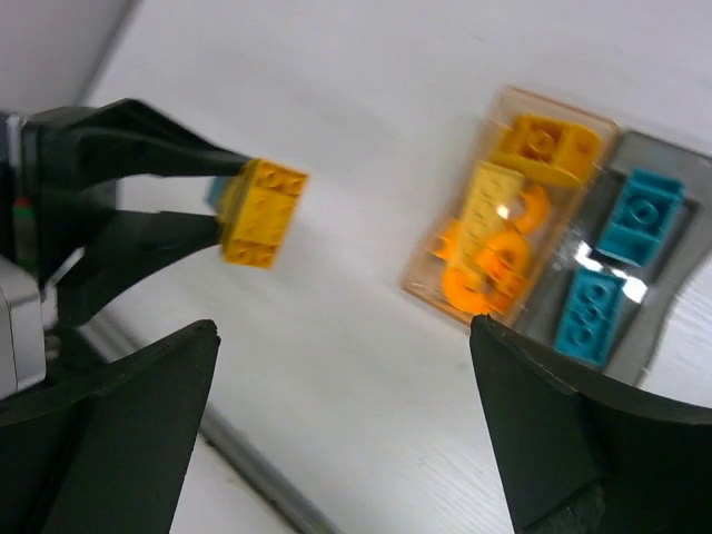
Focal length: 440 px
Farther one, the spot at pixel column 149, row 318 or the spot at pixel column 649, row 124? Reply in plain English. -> Of the two, the spot at pixel column 149, row 318 and the spot at pixel column 649, row 124, the farther is the spot at pixel column 149, row 318.
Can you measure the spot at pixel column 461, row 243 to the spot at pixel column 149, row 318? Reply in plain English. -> Straight-line distance, the spot at pixel column 461, row 243 to the spot at pixel column 149, row 318: 336 millimeters.
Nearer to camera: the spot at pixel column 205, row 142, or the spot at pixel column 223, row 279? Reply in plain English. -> Of the spot at pixel column 205, row 142 and the spot at pixel column 223, row 279, the lower depth value goes to the spot at pixel column 205, row 142.
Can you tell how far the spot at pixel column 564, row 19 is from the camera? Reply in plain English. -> From the viewpoint of this photo, the spot at pixel column 564, row 19 is 345 millimeters away.
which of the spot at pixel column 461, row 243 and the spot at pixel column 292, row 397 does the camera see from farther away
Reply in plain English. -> Of the spot at pixel column 461, row 243 and the spot at pixel column 292, row 397, the one farther from the camera is the spot at pixel column 292, row 397.
